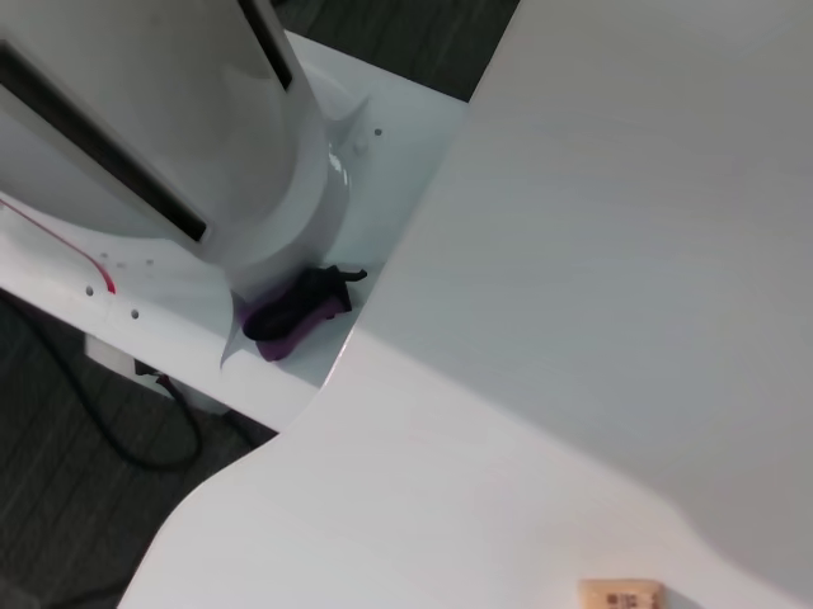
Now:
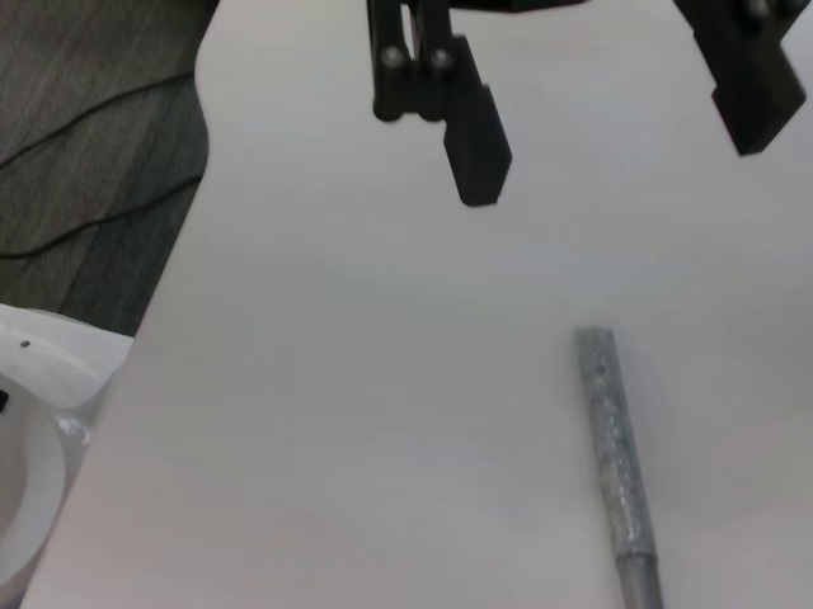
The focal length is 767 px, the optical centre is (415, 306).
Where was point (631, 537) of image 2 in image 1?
out of view
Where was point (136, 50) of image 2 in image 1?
out of view
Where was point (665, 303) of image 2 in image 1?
out of view
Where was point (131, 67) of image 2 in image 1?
out of view
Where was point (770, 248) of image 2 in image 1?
out of view
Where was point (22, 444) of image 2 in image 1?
[297, 128]
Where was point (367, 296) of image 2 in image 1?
out of view
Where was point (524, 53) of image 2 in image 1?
out of view
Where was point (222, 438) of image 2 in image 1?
out of view
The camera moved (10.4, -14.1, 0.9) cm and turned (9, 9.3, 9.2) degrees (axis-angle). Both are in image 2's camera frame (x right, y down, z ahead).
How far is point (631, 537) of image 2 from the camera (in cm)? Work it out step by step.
Match in image 1: out of view, so can't triangulate
Estimated depth ≈ 25.5 cm
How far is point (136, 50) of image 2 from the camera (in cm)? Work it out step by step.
Match in image 1: out of view, so can't triangulate
Estimated depth ≈ 126.0 cm
